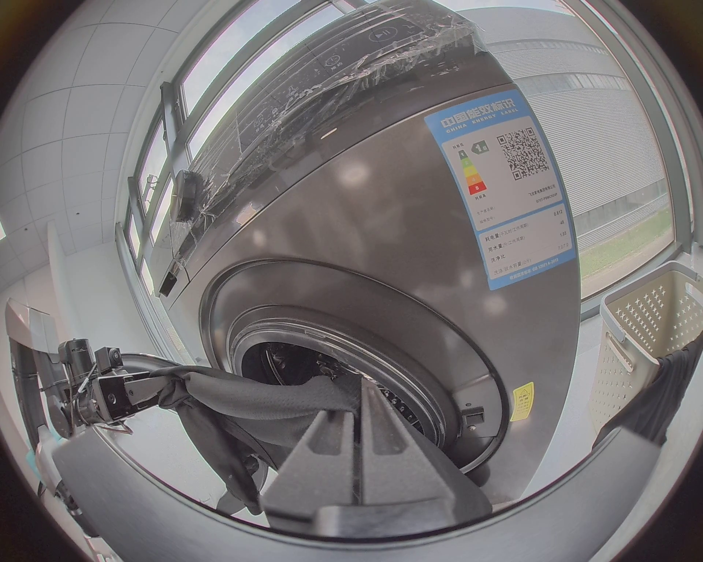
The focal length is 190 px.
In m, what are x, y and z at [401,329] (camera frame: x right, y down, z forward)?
(0.038, 0.037, 0.140)

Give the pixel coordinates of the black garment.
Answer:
(241, 403)

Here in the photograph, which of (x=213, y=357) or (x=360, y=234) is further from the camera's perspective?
(x=213, y=357)

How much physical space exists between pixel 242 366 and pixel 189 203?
0.780 ft

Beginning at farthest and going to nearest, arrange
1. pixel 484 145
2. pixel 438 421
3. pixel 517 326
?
pixel 438 421, pixel 517 326, pixel 484 145

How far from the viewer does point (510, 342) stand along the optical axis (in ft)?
0.352

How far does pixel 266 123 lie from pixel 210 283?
18.5cm

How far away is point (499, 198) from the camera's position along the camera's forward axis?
8.5 cm

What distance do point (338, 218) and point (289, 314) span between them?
10.7 centimetres

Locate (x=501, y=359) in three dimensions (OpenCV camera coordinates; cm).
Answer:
(11.3, 5.9, 11.4)

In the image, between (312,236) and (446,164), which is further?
(312,236)

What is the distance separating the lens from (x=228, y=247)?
0.537 ft

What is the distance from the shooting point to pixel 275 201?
130 millimetres

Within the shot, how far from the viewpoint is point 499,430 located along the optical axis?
0.134m

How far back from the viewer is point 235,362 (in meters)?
0.250

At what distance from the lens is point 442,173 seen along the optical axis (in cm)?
9.2

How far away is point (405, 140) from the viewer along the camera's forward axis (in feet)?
0.300

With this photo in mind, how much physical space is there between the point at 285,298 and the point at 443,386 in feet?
0.542
